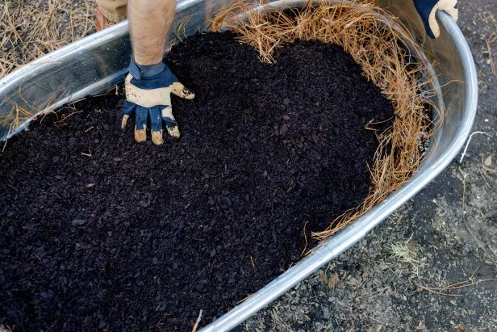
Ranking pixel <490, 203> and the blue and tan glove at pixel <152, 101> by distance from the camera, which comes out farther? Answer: pixel <490, 203>
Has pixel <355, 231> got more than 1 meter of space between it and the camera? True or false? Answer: true
